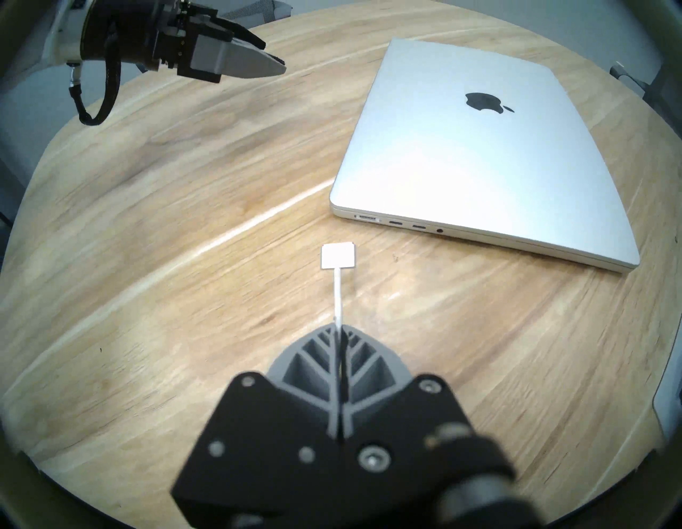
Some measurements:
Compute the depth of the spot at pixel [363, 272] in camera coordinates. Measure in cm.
15.9 cm

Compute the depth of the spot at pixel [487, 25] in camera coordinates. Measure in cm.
41.2 cm

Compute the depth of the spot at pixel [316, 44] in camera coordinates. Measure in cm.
36.0 cm

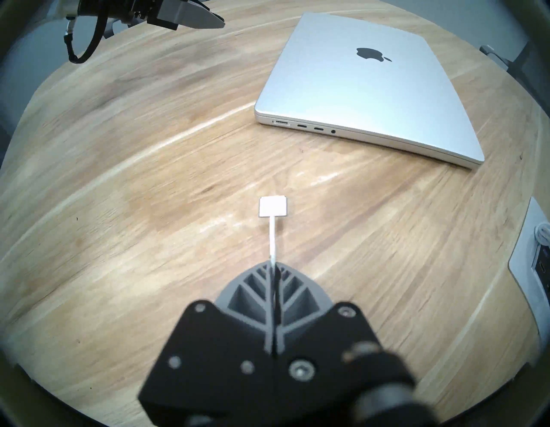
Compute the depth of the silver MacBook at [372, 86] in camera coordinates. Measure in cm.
19.9 cm

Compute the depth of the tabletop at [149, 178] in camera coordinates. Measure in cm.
17.0 cm

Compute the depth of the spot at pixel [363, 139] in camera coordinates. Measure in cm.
17.7 cm

